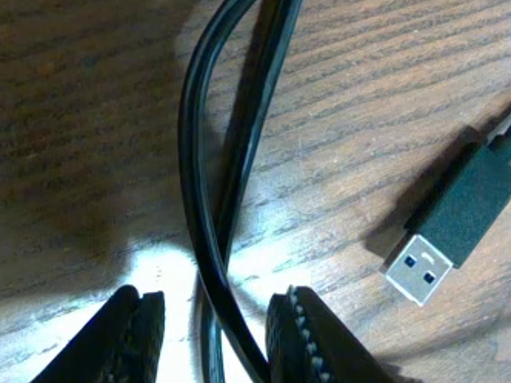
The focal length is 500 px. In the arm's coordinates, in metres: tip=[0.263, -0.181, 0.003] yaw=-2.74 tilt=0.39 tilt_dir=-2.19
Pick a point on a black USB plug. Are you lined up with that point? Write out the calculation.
Black USB plug: at (453, 217)
Going straight down, the gripper lands at: (194, 285)
Offset right in the picture ≈ 0.065 m
Offset up in the picture ≈ 0.007 m
Picture right, in the arm's axes = (cos(yaw), sin(yaw)) = (cos(-2.74), sin(-2.74)) = (-0.920, -0.391)
Picture up, in the arm's axes = (-sin(yaw), cos(yaw)) = (0.391, -0.920)
Move = offset right × picture right + offset up × picture up = 0.065 × (-0.920, -0.391) + 0.007 × (0.391, -0.920) = (-0.057, -0.032) m
New position = tip + move = (0.263, -0.181) + (-0.057, -0.032) = (0.206, -0.213) m
Length of the move = √((-0.057)² + (-0.032)²) = 0.065 m
Lined up (within 0.02 m)? 0.065 ≥ 0.02, so no
